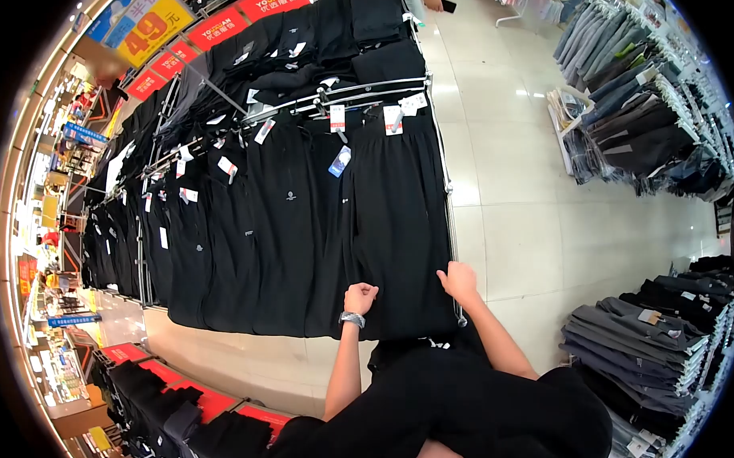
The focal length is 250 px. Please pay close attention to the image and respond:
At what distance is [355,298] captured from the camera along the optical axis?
57.8 cm

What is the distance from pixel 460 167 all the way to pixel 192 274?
5.312 ft

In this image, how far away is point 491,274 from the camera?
140.6 centimetres

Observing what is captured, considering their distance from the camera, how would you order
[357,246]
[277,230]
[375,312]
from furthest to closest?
1. [277,230]
2. [357,246]
3. [375,312]

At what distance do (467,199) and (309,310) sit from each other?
1187 millimetres

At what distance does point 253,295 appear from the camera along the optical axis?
0.760 metres

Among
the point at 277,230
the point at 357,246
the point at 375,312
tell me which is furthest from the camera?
the point at 277,230

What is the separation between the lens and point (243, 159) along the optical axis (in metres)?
0.806

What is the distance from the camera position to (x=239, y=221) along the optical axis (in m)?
0.850

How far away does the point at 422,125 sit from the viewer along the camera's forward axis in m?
0.656

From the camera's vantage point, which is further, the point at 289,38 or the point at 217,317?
the point at 289,38

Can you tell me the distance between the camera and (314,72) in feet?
2.370

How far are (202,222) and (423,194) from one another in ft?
2.789

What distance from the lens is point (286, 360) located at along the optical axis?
1.598 meters

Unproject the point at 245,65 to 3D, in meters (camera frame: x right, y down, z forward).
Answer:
(-0.508, -0.684, 0.763)

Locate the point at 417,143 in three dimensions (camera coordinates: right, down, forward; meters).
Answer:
(0.139, -0.240, 0.646)

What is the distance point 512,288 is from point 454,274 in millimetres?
1134

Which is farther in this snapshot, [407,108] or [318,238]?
[318,238]

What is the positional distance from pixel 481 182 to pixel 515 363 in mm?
1341

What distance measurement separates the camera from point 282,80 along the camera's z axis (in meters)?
0.737

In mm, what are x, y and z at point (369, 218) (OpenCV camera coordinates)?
(7, -29, 682)

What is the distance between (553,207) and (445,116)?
1032mm
